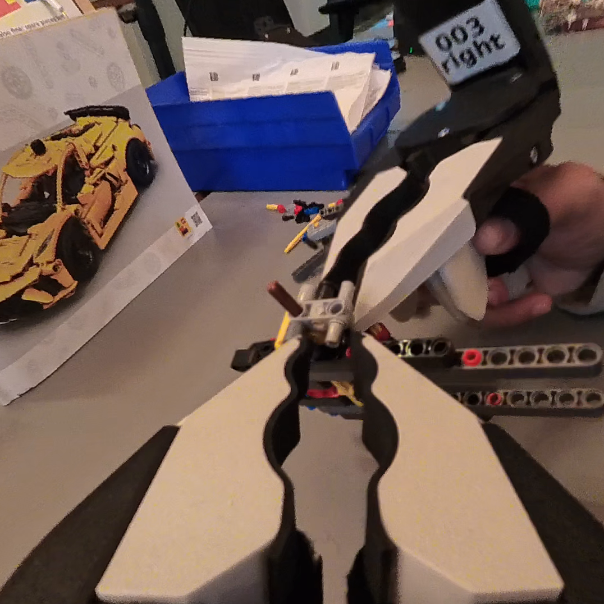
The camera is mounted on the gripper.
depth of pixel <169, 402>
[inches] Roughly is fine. 12 in
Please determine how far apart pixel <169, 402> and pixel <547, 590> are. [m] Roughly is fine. 0.29 m
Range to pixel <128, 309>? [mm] 419 mm
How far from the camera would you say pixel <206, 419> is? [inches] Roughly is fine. 4 in
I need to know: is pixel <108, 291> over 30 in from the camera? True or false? false
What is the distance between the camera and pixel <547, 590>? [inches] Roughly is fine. 2 in
